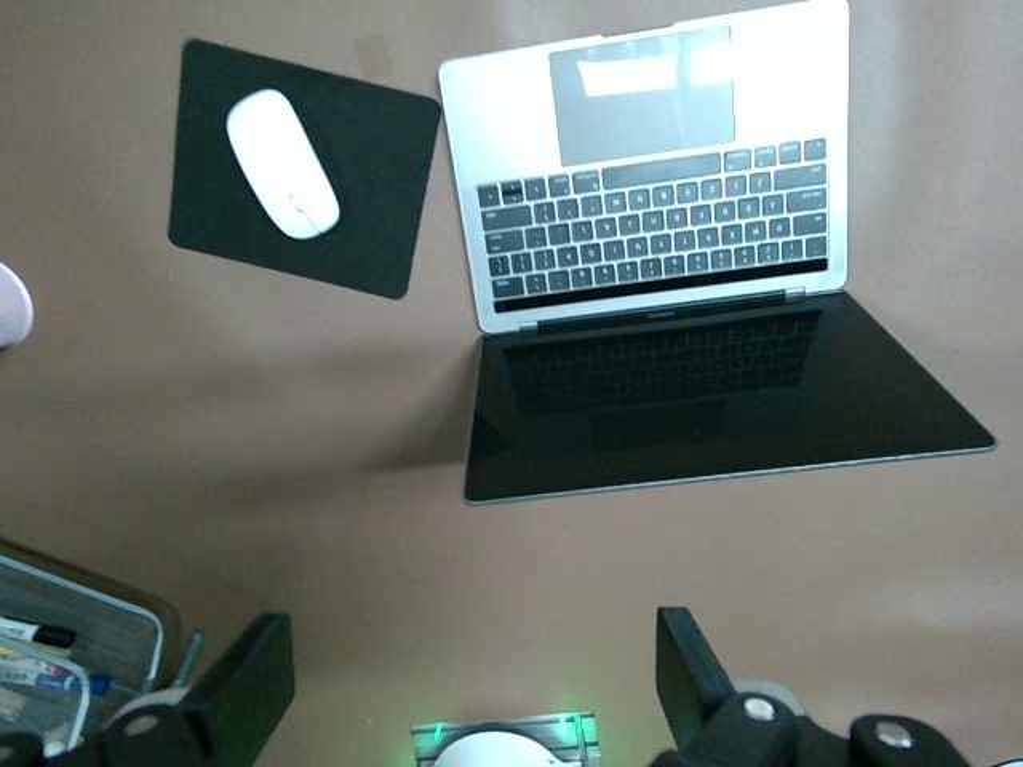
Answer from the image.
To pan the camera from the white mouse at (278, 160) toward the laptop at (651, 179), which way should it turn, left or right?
right
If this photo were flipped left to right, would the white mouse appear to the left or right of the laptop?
right
